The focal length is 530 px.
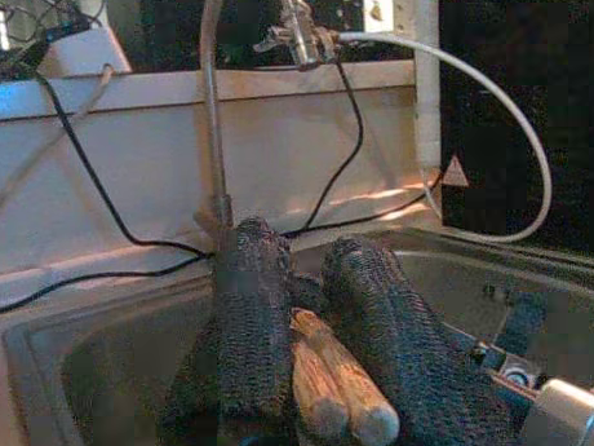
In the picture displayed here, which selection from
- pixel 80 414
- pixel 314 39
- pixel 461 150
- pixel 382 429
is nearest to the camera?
pixel 382 429

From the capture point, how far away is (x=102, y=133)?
0.567 m

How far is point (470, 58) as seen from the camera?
642 millimetres

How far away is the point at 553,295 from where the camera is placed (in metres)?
0.541

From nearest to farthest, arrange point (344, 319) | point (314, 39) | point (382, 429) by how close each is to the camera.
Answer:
1. point (382, 429)
2. point (344, 319)
3. point (314, 39)

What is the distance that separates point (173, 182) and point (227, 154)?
0.084 metres

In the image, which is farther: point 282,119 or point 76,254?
point 282,119

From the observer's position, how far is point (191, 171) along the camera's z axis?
635 mm

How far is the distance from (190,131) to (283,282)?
574 millimetres

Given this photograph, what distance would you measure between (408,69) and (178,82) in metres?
0.376

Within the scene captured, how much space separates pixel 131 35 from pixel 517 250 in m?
0.568

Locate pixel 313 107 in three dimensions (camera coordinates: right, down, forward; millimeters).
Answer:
(22, -159, 737)

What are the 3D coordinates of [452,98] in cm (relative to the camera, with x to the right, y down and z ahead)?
(19.7, -15.7, 68.2)

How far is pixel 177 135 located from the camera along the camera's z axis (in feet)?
2.023

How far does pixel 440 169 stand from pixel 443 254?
0.135 meters

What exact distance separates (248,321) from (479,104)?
2.104 feet

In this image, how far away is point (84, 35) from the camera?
0.513 metres

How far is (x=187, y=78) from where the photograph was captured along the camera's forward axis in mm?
600

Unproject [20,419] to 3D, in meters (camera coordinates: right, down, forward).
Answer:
(-0.192, 0.136, 0.348)

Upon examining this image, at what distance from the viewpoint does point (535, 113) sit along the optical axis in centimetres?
59.4

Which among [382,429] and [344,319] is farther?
[344,319]

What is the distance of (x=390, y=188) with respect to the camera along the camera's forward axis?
85.5 cm
